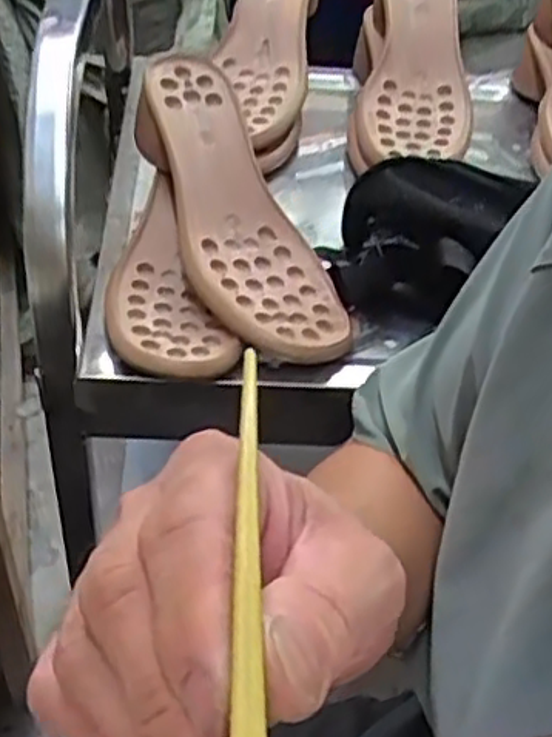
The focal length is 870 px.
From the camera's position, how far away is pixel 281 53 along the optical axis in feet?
2.57

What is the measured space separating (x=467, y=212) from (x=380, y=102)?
0.17 metres

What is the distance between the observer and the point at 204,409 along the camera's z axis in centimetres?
56.8

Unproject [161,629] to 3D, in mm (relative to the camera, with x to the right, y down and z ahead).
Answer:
(-22, 49, 160)

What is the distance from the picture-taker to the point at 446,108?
77.6cm

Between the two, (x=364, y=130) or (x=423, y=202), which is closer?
(x=423, y=202)

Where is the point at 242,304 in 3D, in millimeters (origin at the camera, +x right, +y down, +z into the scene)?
(-21, -39, 560)

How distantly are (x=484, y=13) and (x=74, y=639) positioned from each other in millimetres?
1884

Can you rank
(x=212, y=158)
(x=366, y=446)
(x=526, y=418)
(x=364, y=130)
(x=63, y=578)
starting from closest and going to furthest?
(x=526, y=418) → (x=366, y=446) → (x=212, y=158) → (x=364, y=130) → (x=63, y=578)

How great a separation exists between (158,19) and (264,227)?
121.1 cm

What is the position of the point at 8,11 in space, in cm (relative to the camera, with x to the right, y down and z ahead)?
(-40.6, -53.2, 138.4)

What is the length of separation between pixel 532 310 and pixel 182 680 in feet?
0.71

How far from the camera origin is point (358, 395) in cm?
45.1

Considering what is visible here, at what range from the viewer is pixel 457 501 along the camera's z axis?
360 millimetres

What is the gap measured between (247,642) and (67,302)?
0.42 meters

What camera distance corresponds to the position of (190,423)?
1.879 feet

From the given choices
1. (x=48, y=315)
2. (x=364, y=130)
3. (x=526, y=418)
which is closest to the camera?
(x=526, y=418)

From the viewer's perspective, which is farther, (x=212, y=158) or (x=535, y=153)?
(x=535, y=153)

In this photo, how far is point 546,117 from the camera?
2.595 ft

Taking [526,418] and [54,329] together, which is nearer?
[526,418]

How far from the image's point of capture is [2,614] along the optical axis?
98.0 centimetres

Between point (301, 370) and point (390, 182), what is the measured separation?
0.16 m

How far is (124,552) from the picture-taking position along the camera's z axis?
17.5cm
